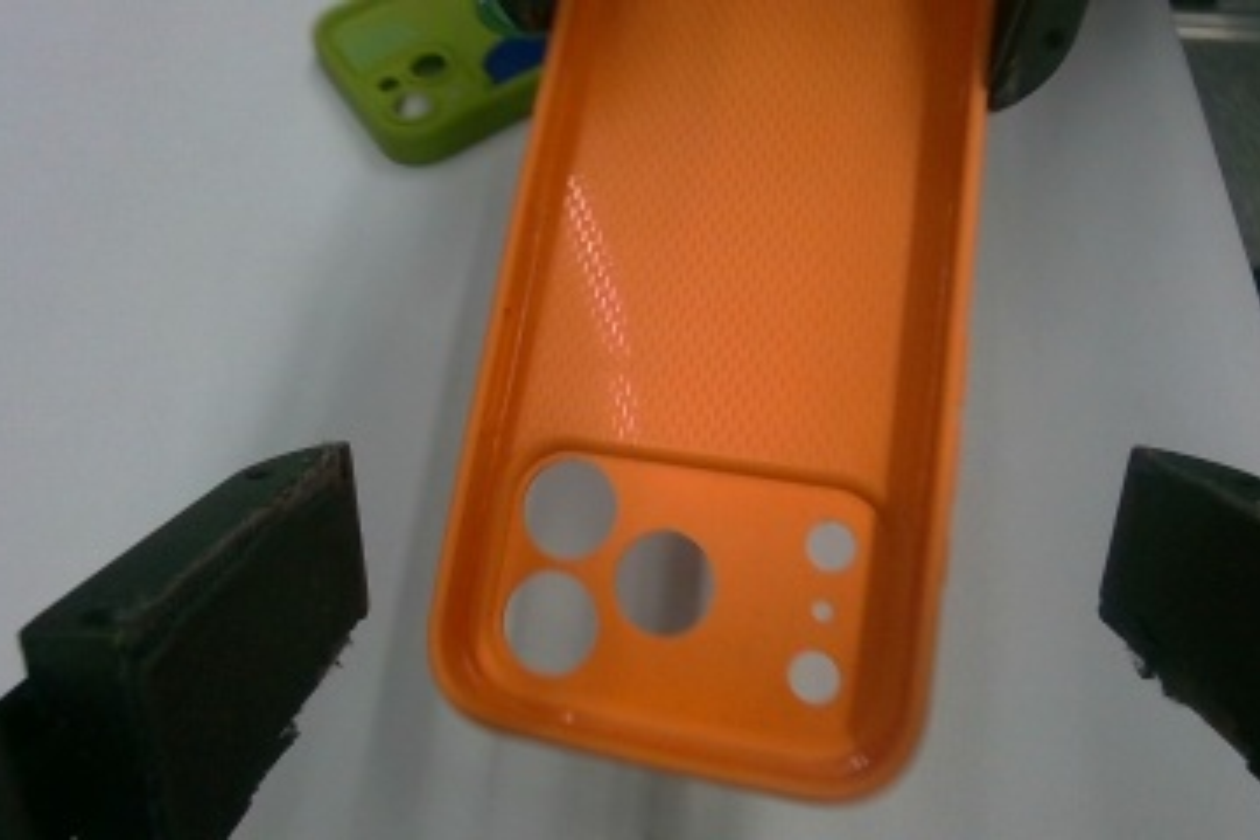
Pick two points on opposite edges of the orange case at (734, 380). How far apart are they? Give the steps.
Real size ≈ 7.8 cm
Edges: (486, 349), (955, 408)
Apparent size = √((955 − 486)² + (408 − 349)²) = 473 px
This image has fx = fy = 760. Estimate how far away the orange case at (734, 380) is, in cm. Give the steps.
Depth = focal length × real size / apparent size = 760 × 7.8 / 473 = 12.5 cm
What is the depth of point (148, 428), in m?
0.212
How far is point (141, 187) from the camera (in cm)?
24.8
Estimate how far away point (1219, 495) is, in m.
0.072
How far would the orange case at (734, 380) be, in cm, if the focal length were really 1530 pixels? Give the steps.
Depth = focal length × real size / apparent size = 1530 × 7.8 / 473 = 25.2 cm
